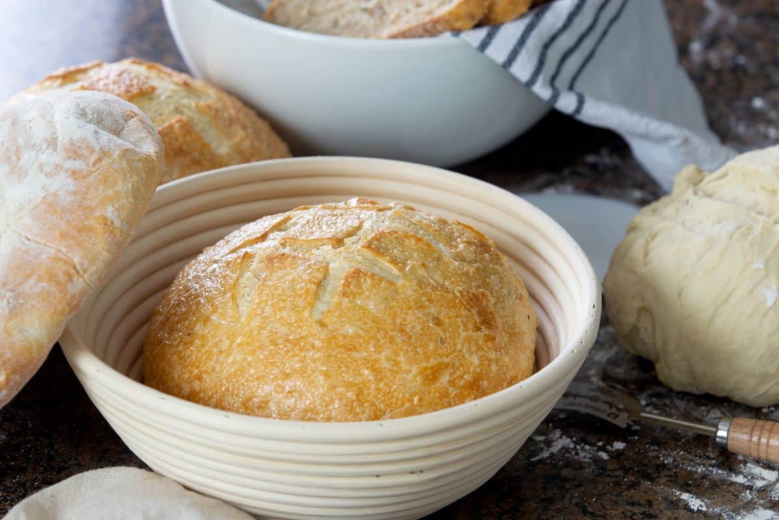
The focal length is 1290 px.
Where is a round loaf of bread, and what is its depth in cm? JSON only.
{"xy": [342, 317], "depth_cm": 56.2}
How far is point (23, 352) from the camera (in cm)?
53.4
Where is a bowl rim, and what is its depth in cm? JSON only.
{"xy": [356, 429], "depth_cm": 50.8}
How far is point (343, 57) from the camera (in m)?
0.76
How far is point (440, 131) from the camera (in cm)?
81.0
